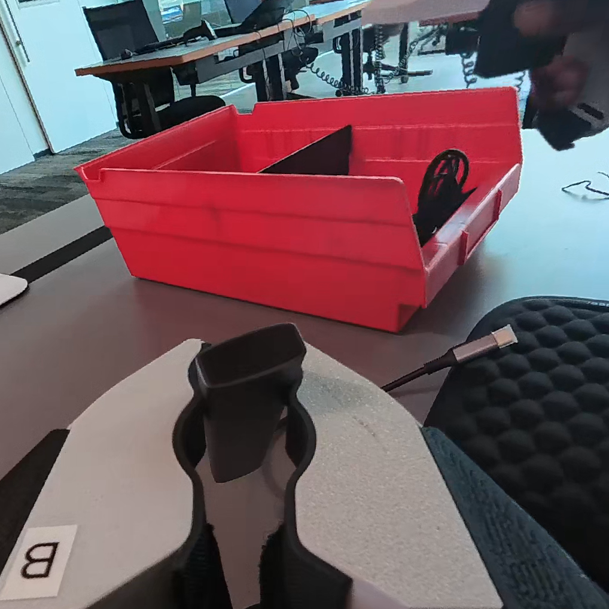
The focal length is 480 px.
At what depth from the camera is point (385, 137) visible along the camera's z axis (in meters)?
0.473

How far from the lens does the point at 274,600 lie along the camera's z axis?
16.9 centimetres

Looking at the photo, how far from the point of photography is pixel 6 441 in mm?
267

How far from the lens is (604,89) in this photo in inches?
11.08

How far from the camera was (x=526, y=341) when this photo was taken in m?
0.272

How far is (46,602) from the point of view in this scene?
0.178 feet

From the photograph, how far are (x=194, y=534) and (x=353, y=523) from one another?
0.025m

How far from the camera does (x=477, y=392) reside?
0.241 meters

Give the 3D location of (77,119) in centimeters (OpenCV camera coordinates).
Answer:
(-236.7, -182.9, 506.9)

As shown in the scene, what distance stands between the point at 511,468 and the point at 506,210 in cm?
32.6

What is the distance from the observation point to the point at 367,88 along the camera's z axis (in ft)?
15.118

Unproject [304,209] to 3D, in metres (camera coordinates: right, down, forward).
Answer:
(-0.003, -0.052, 0.303)

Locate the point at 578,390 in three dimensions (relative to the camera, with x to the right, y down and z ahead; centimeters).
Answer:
(12.5, 4.3, 23.7)

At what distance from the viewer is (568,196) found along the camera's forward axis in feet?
1.605
